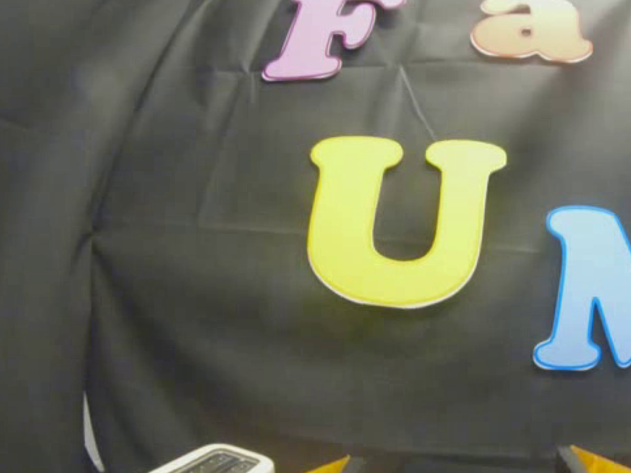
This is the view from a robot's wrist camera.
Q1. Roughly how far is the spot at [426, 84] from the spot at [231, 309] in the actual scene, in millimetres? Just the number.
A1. 605

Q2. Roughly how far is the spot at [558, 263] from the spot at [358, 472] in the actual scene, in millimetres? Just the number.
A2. 603

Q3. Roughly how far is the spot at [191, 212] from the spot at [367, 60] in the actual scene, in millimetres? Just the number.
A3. 497

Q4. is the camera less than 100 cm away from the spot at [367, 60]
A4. Yes.

